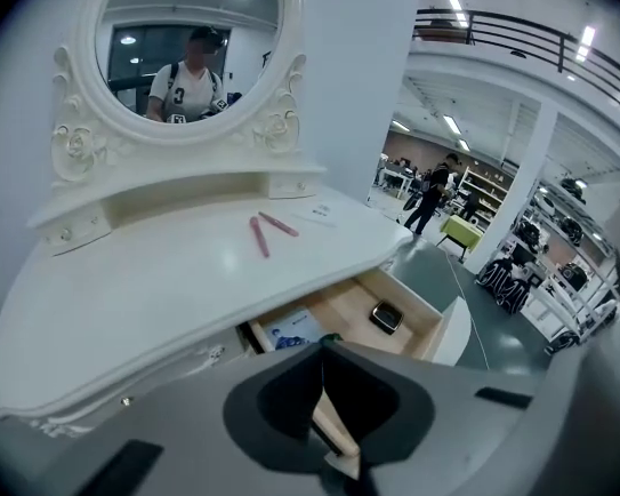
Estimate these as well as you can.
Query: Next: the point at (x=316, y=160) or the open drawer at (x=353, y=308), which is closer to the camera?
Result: The open drawer at (x=353, y=308).
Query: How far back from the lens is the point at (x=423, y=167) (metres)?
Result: 4.37 m.
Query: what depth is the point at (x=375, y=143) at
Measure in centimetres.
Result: 78 cm.
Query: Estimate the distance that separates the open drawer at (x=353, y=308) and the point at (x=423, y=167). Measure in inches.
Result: 227 in.
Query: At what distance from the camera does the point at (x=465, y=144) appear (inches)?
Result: 139 in.
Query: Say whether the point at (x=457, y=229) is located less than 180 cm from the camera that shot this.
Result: No.
